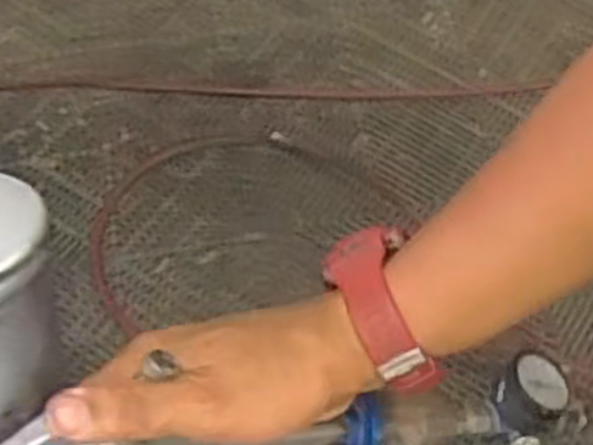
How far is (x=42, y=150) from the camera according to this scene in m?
1.615

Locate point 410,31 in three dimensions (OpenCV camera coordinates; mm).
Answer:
(202, -341, 1703)

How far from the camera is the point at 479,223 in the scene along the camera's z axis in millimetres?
431

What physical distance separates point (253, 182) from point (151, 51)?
320mm

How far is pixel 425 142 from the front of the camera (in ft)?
5.272

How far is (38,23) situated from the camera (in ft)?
5.719

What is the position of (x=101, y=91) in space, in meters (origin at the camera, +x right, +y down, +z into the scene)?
(-0.317, -0.218, 1.659)

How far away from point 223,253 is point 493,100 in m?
0.521

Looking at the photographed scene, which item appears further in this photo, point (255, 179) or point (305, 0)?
point (305, 0)

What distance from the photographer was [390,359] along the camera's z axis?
0.443 m

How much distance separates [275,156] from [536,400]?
1098 mm

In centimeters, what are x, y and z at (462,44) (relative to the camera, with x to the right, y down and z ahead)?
(29.1, -31.5, 168.7)

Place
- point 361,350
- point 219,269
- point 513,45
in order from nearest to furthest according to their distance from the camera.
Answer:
1. point 361,350
2. point 219,269
3. point 513,45

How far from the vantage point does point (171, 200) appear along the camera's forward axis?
156.4 cm

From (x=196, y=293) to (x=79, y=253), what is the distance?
184 millimetres

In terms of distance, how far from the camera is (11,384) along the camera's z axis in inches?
17.25

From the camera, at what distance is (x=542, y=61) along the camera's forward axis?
1.650 meters

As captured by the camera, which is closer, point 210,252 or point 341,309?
point 341,309

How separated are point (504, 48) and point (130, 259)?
2.373 ft

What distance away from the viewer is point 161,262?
151.8 centimetres

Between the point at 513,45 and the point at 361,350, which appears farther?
the point at 513,45

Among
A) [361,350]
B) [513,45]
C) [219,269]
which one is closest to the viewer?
[361,350]

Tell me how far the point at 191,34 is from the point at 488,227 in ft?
4.526
